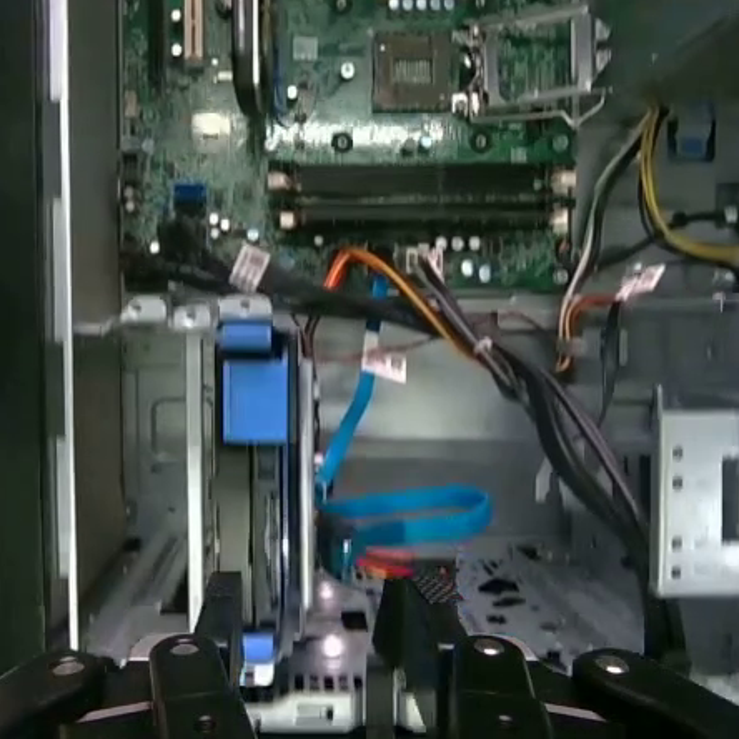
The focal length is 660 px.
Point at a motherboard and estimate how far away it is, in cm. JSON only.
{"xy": [332, 94], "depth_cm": 35.9}
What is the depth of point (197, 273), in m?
0.30
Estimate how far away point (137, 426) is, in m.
0.38
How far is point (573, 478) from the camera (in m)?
0.26
